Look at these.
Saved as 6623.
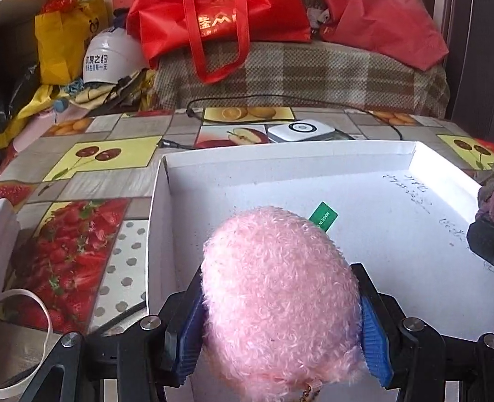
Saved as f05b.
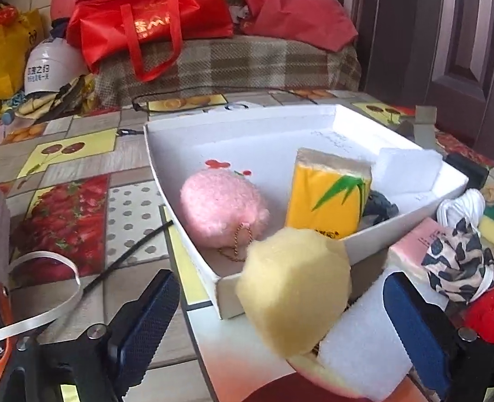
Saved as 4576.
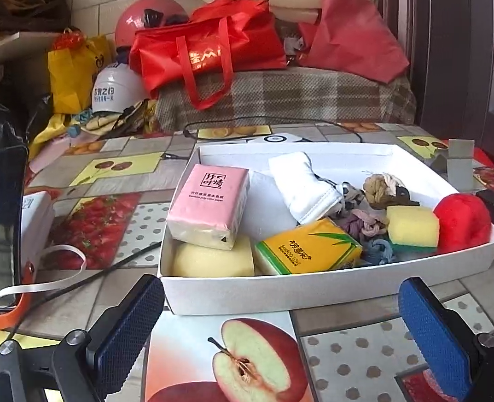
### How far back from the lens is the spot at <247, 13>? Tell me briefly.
Estimated at 60.9 centimeters.

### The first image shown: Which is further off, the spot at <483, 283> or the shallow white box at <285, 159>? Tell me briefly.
The shallow white box at <285, 159> is further away.

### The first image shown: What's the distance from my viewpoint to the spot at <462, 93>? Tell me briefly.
That's 55.3 centimeters.

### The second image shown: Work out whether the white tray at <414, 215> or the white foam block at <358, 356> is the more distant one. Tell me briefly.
It's the white tray.

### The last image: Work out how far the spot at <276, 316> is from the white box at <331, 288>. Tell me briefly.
About 4.4 centimeters, straight-line.

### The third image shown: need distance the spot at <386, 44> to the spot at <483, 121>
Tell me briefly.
~38.5 centimeters

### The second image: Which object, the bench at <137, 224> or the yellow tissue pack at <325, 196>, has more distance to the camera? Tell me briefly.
The bench, it's more distant.

